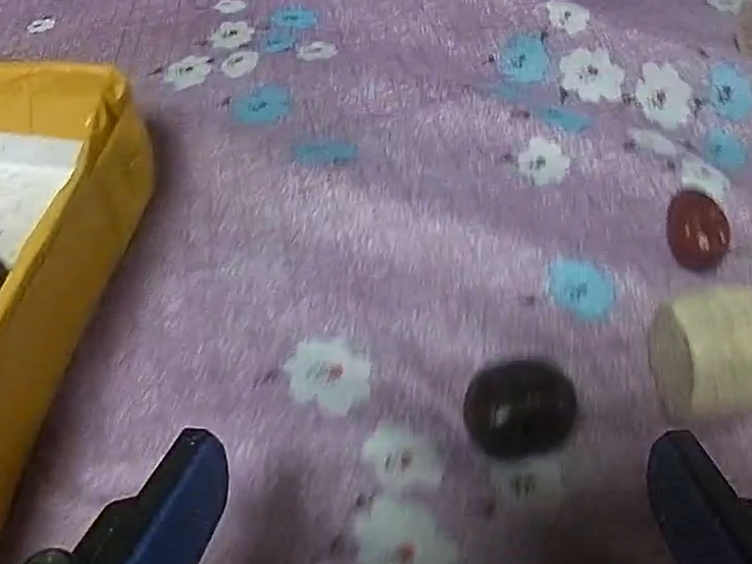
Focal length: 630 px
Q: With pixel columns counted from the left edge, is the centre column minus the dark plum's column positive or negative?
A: negative
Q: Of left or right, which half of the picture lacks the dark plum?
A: left
